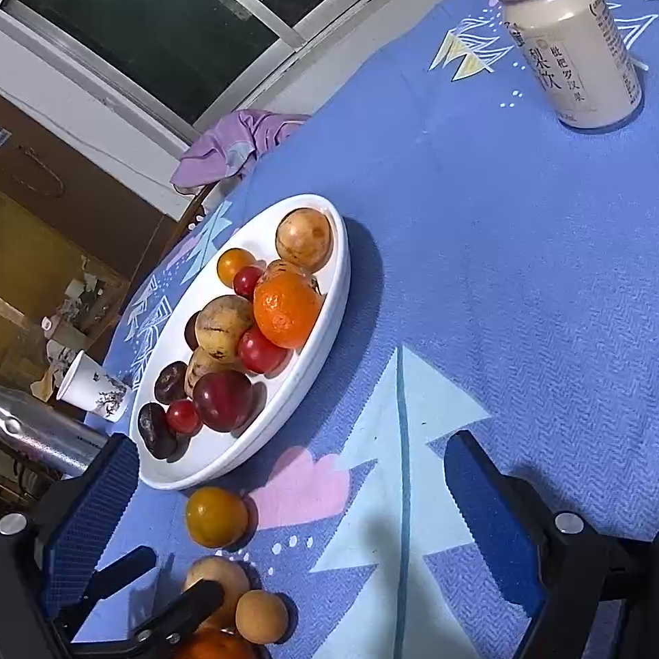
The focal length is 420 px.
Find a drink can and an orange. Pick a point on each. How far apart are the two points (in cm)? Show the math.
Drink can: pixel (557, 16), depth ~ 13.4 cm
Orange: pixel (284, 302), depth ~ 24.4 cm
Offset in the image plane ~ 19.4 cm
Depth offset = 24.4 - 13.4 = 11.0 cm
Distance = sqrt(offset in the image plane**2 + depth offset**2) = sqrt(19.4**2 + 11.0**2) = 22.3 cm
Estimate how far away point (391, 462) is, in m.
0.186
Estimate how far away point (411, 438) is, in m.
0.186
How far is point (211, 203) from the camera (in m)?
1.367
